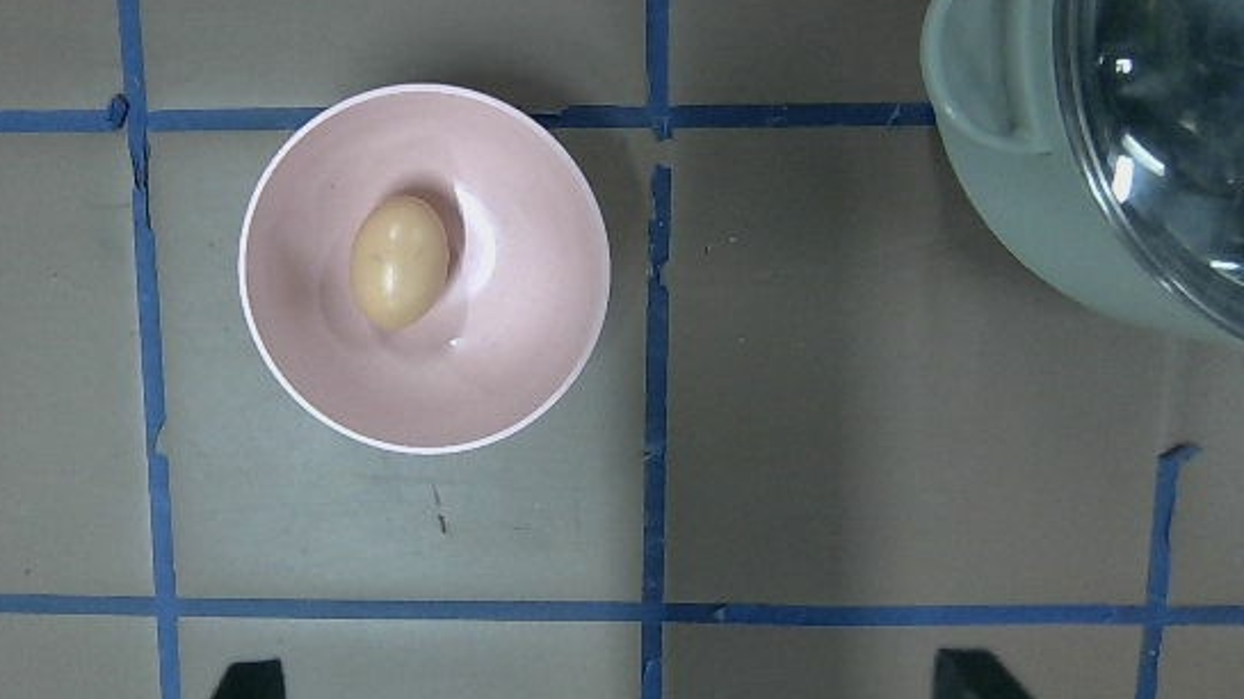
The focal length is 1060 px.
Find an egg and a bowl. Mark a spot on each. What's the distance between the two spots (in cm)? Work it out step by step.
Egg: pixel (396, 256), depth: about 44.5 cm
Bowl: pixel (514, 325), depth: about 47.0 cm
Gap across the image: about 5.8 cm
Depth gap = 47.0 - 44.5 = 2.5 cm
Straight-line distance = sqrt(gap across the image^2 + depth gap^2) = sqrt(5.8^2 + 2.5^2) = 6.3 cm
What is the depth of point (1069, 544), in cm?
49.9
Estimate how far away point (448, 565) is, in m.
0.513
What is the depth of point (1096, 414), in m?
0.488
